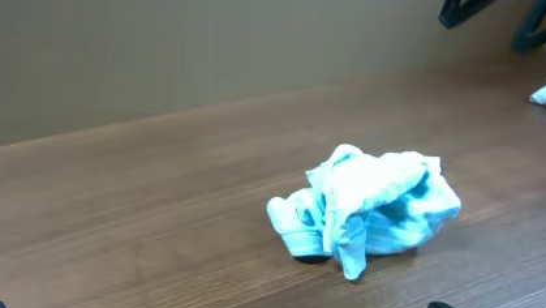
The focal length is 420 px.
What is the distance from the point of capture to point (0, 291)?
0.315 meters

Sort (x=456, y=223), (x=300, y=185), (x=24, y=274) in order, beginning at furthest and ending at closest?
(x=300, y=185) → (x=456, y=223) → (x=24, y=274)

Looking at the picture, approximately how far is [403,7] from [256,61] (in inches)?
11.01

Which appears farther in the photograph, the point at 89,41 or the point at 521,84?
the point at 521,84

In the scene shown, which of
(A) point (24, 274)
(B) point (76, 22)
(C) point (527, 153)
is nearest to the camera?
(A) point (24, 274)

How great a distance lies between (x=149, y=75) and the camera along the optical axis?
1.919 ft

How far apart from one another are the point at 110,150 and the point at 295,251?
0.967 ft

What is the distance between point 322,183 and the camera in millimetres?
376

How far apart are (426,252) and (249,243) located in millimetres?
154

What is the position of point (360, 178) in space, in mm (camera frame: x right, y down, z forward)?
(71, 21, 363)

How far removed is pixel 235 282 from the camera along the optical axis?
1.110 ft

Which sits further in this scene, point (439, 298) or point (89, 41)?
point (89, 41)

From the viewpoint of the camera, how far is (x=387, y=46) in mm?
772

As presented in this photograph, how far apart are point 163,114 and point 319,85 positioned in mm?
274

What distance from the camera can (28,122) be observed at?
0.531 metres

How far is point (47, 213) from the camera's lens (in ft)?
1.334

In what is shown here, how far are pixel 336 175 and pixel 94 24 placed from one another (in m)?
0.366

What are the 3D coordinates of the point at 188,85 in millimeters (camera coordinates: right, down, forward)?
(-127, -101, 621)

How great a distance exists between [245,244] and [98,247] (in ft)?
0.443

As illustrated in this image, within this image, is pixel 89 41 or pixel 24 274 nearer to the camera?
pixel 24 274

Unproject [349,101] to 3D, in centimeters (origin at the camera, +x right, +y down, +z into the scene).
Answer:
(11.7, -8.1, 68.2)

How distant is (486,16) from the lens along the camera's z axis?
854mm

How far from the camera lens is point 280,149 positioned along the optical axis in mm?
539
